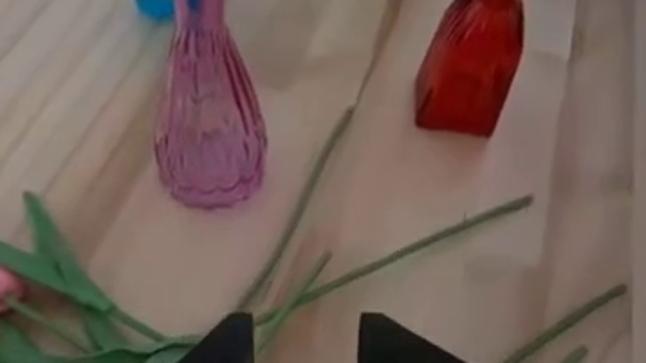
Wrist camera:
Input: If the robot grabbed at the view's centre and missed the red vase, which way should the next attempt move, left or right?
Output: Right.
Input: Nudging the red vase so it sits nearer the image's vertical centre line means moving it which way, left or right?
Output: Left.
